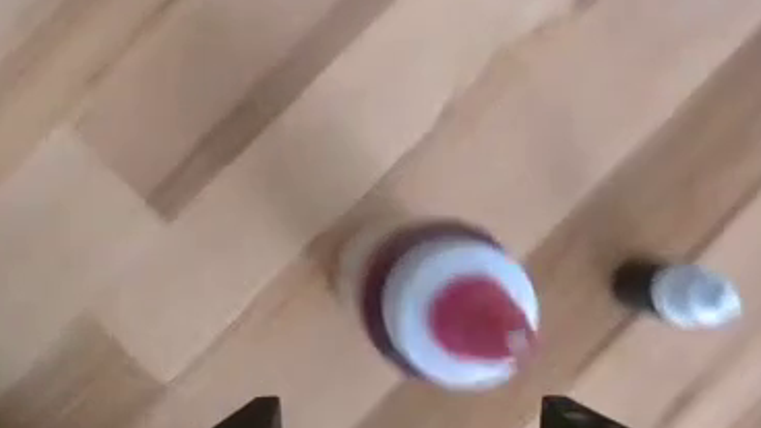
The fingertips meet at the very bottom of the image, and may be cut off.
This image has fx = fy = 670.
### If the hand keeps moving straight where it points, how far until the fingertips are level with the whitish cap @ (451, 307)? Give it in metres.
0.018 metres

